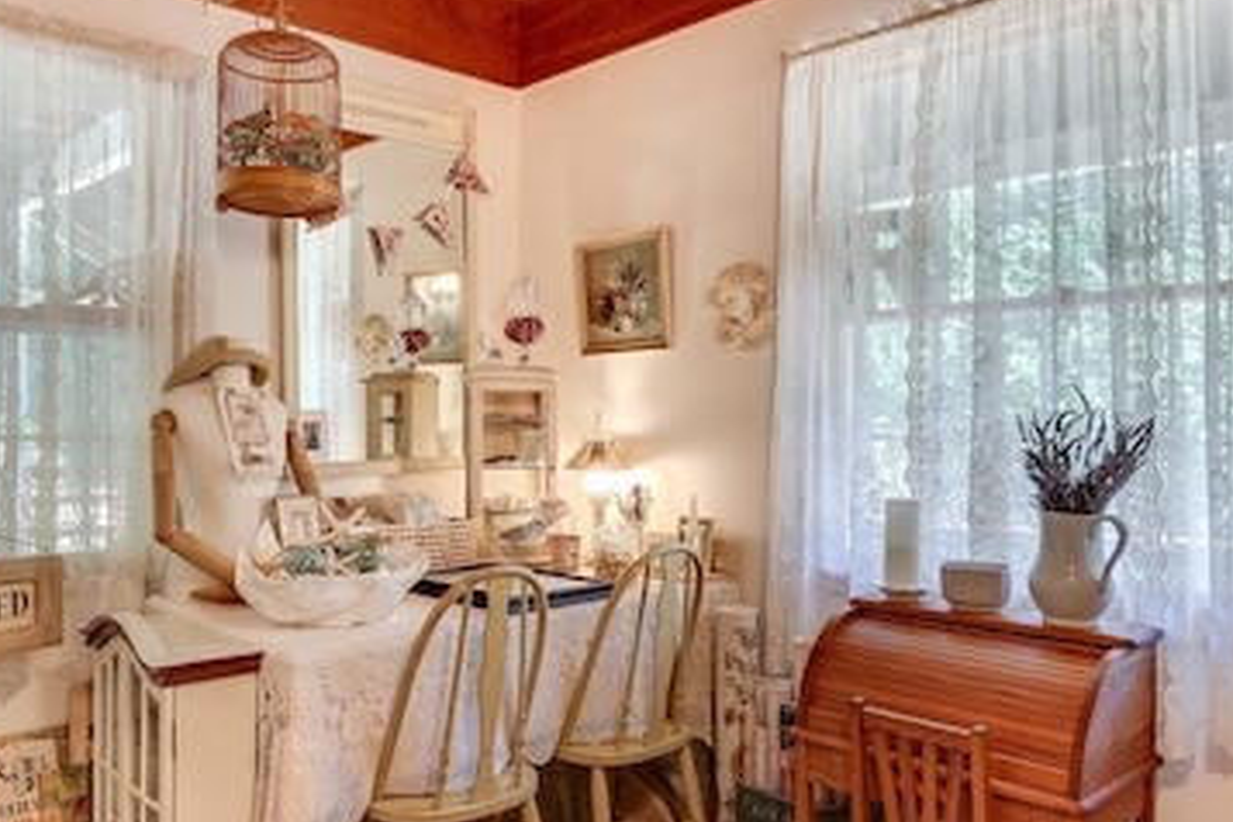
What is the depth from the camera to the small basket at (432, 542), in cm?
289.6
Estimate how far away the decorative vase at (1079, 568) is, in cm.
207.6
